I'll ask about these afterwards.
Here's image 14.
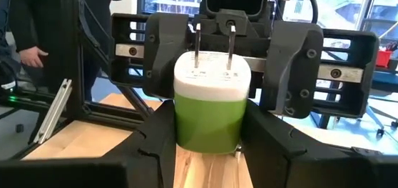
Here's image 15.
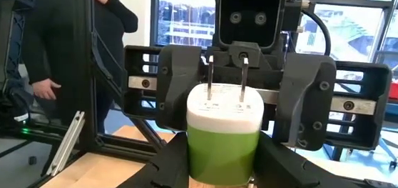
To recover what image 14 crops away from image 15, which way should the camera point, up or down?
up
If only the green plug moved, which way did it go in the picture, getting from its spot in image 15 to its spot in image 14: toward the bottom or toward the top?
toward the top
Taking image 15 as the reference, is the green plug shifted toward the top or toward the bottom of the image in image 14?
toward the top
